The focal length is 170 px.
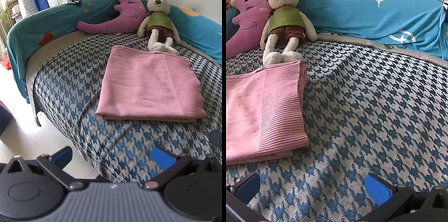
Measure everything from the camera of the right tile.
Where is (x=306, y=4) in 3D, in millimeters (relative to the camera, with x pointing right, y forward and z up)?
(-87, 502, 373)

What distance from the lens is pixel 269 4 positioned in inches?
20.12

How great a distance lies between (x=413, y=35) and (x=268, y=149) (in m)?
0.444

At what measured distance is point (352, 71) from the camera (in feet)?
1.204

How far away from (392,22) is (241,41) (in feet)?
1.524

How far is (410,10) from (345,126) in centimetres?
37.9

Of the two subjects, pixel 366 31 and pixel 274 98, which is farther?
pixel 366 31

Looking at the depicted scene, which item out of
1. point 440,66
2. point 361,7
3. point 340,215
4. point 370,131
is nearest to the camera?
point 340,215

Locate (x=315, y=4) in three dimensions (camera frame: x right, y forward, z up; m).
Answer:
(-0.057, 0.492, 0.360)

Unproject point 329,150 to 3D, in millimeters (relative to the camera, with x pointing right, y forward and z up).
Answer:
(-10, 229, -54)

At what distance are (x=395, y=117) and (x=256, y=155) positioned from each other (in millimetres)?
221

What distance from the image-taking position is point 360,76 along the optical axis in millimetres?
352

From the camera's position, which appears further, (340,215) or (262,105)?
(262,105)

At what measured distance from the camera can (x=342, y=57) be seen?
393mm

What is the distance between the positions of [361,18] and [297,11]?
19.2 centimetres

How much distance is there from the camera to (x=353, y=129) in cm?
25.5

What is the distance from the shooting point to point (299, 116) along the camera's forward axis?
0.796 ft

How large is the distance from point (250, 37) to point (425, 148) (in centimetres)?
56.3

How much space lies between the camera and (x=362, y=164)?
215 mm

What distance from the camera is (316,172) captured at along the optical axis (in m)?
0.204

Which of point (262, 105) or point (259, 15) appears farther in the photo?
point (259, 15)

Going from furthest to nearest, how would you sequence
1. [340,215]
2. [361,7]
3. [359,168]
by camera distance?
[361,7], [359,168], [340,215]

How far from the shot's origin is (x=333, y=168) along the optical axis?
20.9 cm
